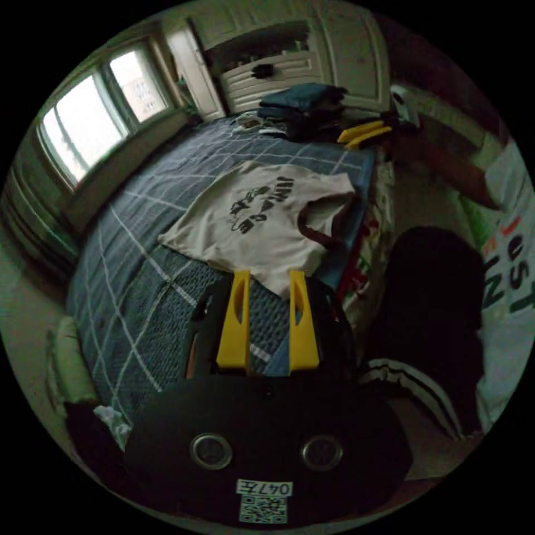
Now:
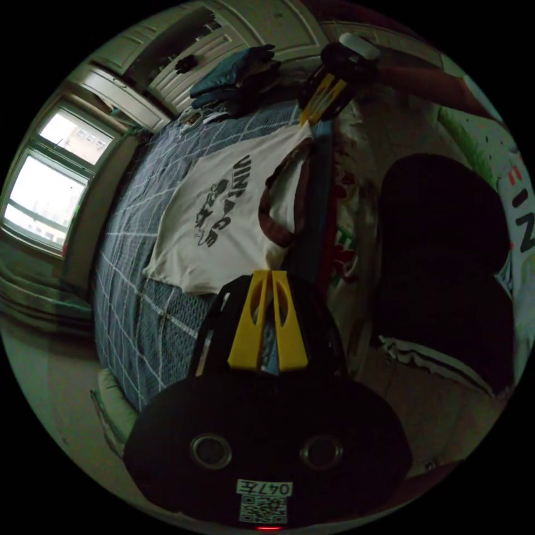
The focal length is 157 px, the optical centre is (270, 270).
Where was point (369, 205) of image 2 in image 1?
[384, 248]
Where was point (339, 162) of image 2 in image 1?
[370, 209]
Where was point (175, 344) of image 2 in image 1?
[172, 313]
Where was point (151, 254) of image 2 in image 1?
[173, 224]
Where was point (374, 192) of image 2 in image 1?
[389, 240]
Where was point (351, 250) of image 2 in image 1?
[366, 275]
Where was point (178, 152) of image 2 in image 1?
[226, 147]
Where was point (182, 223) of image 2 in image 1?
[216, 207]
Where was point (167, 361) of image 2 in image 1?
[153, 329]
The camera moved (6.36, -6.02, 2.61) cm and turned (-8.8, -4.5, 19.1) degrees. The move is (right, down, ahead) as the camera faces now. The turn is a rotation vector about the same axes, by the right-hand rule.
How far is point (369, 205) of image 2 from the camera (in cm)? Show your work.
Same point in image 1: (384, 248)
Lens distortion: too large to triangulate
Estimated depth ≈ 22.7 cm
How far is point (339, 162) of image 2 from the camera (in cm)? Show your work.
Same point in image 1: (370, 209)
Lens distortion: too large to triangulate
Estimated depth ≈ 25.0 cm
